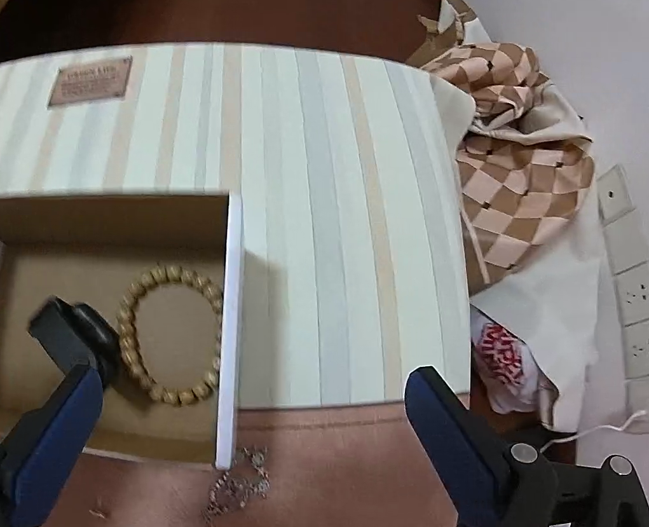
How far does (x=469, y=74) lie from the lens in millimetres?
568

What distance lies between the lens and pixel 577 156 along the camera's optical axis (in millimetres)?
534

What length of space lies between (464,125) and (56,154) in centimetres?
38.0

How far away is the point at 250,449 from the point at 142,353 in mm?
84

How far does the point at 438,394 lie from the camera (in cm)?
9.6

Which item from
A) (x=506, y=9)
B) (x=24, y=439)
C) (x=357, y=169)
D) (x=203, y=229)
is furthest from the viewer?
(x=506, y=9)

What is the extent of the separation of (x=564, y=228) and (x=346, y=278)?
548 mm

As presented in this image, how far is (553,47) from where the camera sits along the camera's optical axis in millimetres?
642

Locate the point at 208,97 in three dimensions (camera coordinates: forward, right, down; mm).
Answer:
(273, -85, -128)

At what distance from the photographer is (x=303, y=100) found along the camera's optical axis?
284 millimetres

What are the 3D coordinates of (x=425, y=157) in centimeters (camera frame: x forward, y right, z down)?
(28.5, 7.9, -7.9)

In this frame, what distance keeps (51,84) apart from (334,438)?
361mm

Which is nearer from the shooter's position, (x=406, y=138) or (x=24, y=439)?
(x=24, y=439)

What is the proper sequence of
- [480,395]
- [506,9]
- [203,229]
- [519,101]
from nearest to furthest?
[203,229]
[519,101]
[480,395]
[506,9]

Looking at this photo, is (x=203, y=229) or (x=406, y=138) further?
(x=406, y=138)

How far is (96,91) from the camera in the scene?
26.2 centimetres

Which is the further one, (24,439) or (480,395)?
(480,395)

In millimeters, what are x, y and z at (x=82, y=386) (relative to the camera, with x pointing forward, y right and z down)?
(83, -61, 32)

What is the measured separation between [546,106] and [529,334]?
1.426 feet

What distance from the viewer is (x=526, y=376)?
1.708 feet

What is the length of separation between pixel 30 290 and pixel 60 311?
72 mm

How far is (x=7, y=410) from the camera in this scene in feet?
0.566

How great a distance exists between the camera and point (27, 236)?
0.199 meters
